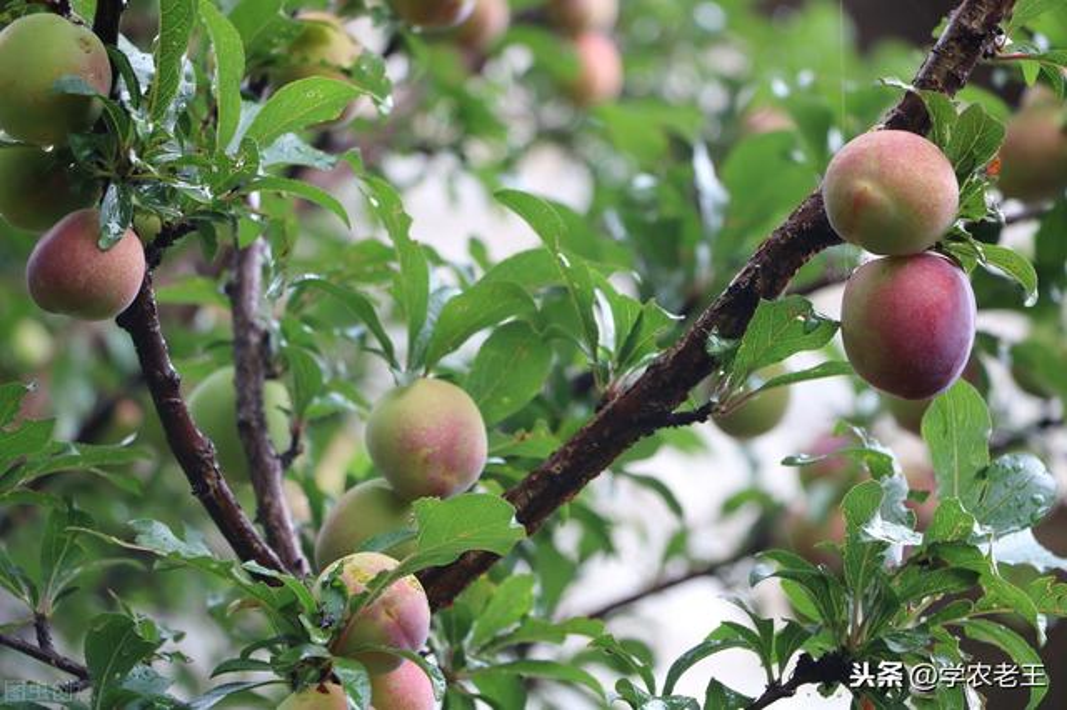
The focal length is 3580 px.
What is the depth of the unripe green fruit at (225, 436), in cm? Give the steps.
Edges: (194, 386), (248, 480)
Physical span: about 4.2 cm
Span in pixels = sqrt((248 - 194)^2 + (480 - 386)^2) = 108 px
Distance from the camera = focal length * physical span / span in pixels = 3580 * 4.2 / 108 = 139.2 cm
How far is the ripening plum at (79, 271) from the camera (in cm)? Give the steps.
Edges: (26, 264), (147, 264)
Physical span: about 4.0 cm
Span in pixels = 147 - 26 = 121 px
Distance from the camera = focal length * physical span / span in pixels = 3580 * 4.0 / 121 = 118.3 cm
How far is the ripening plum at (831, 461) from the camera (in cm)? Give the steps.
Edges: (800, 470), (855, 470)
Physical span: about 2.5 cm
Span in pixels = 855 - 800 = 55 px
Distance from the camera = focal length * physical span / span in pixels = 3580 * 2.5 / 55 = 162.7 cm
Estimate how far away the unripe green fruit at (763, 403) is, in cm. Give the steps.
Edges: (784, 368), (722, 432)
Physical span: about 3.6 cm
Span in pixels = sqrt((784 - 722)^2 + (432 - 368)^2) = 89 px
Distance from the camera = focal length * physical span / span in pixels = 3580 * 3.6 / 89 = 144.8 cm
